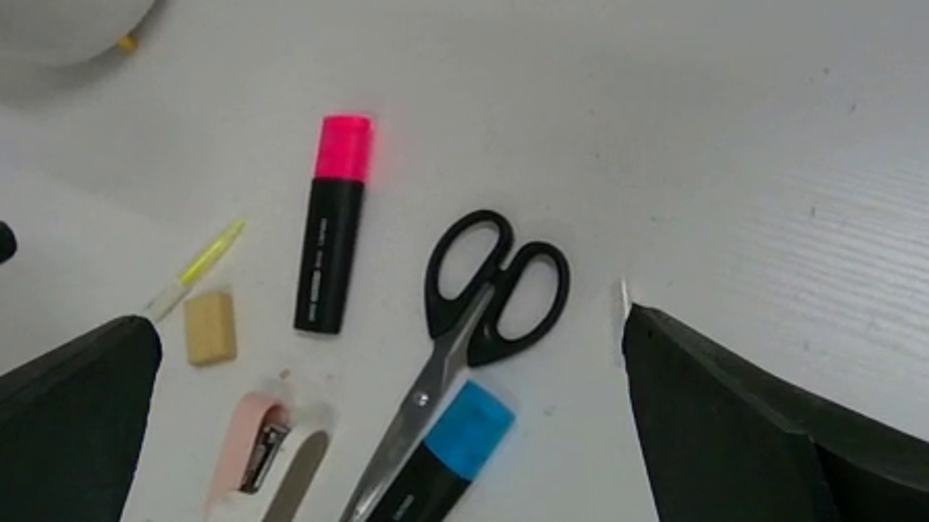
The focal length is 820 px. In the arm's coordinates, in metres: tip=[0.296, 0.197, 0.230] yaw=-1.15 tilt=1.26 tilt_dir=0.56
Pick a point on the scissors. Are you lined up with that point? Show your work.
Scissors: at (466, 321)
Where the gripper would land if lowered straight down: (614, 436)
Offset right in the image ≈ -0.057 m
Offset up in the image ≈ 0.051 m
Image right, in the arm's axes = (cos(yaw), sin(yaw)) = (cos(-1.15), sin(-1.15)) = (0.408, -0.913)
Image up, in the arm's axes = (-sin(yaw), cos(yaw)) = (0.913, 0.408)
Move = offset right × image right + offset up × image up = -0.057 × (0.408, -0.913) + 0.051 × (0.913, 0.408) = (0.023, 0.073) m
Target = tip + move = (0.296, 0.197) + (0.023, 0.073) = (0.319, 0.270) m
Length of the move = √(0.023² + 0.073²) = 0.077 m
Lined up (within 0.02 m)? 0.077 ≥ 0.02, so no
